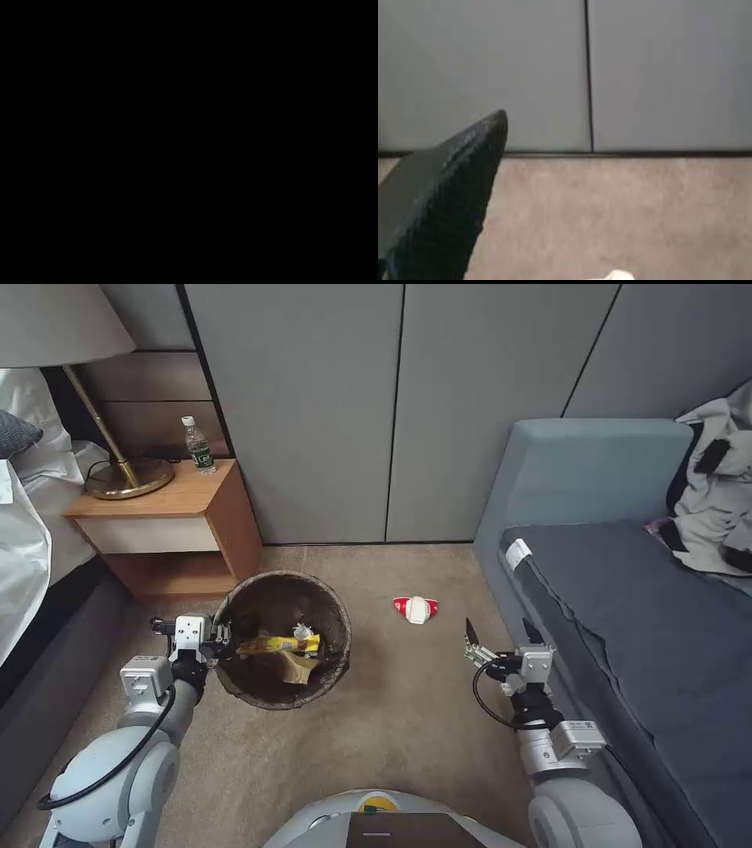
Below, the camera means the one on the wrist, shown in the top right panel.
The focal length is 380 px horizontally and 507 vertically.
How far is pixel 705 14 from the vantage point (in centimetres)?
78.6

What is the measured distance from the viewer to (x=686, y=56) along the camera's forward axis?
2.736ft

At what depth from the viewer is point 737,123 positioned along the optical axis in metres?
0.88

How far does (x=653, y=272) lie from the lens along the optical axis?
69.6cm

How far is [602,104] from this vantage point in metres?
0.92

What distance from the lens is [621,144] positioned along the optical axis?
0.96 metres

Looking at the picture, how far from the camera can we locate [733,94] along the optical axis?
2.797 feet

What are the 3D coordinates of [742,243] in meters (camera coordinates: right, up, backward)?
(0.351, -0.157, -0.718)

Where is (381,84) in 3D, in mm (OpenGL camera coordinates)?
(-414, 97, -974)

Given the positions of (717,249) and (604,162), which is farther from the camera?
(604,162)

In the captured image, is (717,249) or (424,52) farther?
(424,52)

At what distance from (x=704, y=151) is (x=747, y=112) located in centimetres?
13.1

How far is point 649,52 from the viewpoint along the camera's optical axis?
0.85m

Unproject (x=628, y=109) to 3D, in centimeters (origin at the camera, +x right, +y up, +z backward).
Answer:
(15.3, 5.5, -91.8)

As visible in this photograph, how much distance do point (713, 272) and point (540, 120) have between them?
1.604 feet

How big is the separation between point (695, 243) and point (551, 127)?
411 mm

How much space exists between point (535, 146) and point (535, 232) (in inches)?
9.04

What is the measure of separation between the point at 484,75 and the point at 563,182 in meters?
0.26

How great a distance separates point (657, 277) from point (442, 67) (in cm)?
59.3

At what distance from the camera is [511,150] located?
101.5cm
